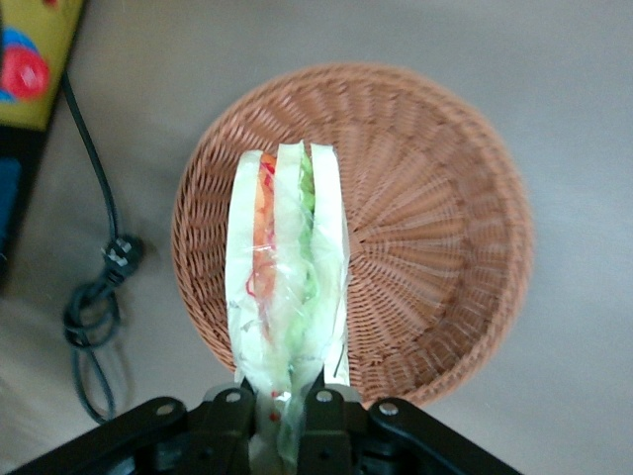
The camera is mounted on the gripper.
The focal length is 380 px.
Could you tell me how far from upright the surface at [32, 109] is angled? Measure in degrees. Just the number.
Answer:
7
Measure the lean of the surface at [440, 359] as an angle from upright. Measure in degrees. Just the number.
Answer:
26
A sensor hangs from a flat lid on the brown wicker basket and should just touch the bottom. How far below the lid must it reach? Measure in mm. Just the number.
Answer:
43
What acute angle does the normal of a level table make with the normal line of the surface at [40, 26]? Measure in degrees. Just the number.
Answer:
88
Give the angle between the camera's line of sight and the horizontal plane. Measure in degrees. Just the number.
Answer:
77
